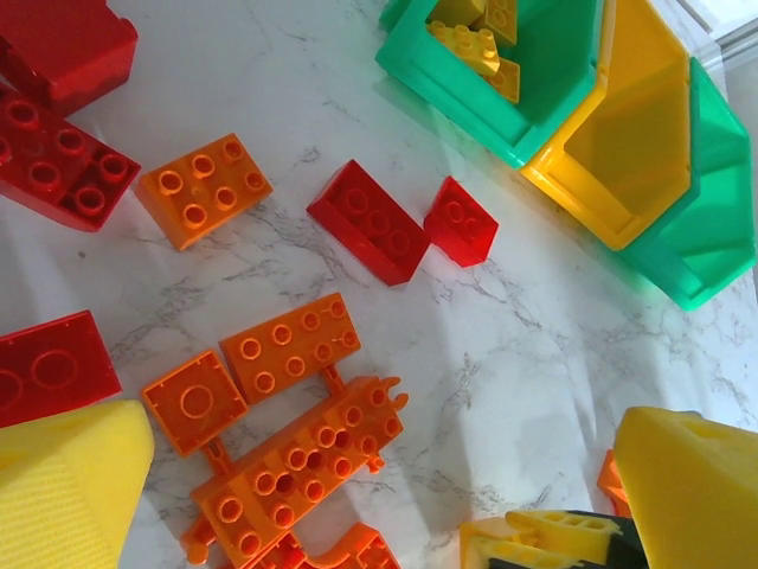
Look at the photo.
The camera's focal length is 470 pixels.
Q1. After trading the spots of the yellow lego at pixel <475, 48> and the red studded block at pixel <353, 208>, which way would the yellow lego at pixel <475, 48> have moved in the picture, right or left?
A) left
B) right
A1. A)

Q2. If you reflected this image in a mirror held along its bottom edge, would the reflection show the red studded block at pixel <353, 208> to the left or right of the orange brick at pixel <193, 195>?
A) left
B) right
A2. B)

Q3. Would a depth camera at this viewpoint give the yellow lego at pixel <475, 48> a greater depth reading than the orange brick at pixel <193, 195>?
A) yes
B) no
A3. A)

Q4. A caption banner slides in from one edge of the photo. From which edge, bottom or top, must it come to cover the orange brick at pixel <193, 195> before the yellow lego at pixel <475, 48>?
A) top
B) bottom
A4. B)

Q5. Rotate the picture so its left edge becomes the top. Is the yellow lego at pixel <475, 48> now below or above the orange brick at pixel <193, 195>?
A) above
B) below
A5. B)

